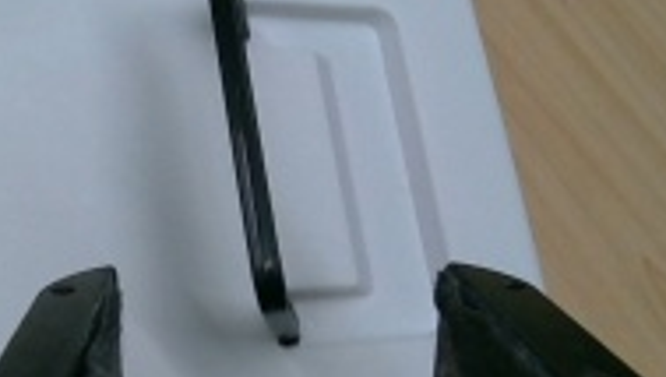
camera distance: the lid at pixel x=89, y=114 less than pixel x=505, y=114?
Yes
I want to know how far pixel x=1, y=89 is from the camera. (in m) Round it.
0.20
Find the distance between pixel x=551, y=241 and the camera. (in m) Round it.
0.29
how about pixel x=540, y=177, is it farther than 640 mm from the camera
No
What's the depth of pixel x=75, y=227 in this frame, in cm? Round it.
19
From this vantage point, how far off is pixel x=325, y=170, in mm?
232
